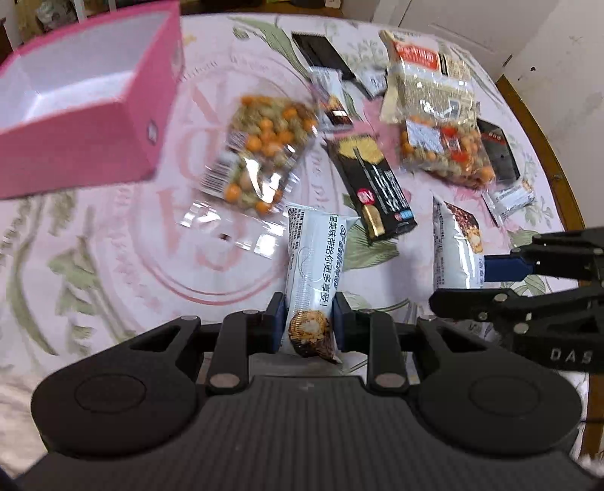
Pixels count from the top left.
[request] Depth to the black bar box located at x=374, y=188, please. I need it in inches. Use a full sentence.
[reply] Seen from the camera, the black bar box located at x=374, y=188 lies at a depth of 11 in.
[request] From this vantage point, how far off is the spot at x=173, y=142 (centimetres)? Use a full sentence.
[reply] The spot at x=173, y=142 sits 27 cm from the camera.
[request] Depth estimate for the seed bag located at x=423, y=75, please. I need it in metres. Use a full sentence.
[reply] The camera sees the seed bag located at x=423, y=75 at a depth of 0.31 m.
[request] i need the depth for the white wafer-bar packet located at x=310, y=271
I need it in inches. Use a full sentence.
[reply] The white wafer-bar packet located at x=310, y=271 lies at roughly 6 in from the camera.
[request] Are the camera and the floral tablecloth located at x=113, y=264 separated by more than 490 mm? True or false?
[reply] false
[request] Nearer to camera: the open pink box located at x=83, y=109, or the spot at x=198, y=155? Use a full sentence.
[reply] Checking the open pink box located at x=83, y=109 against the spot at x=198, y=155, the one with less depth is the open pink box located at x=83, y=109.
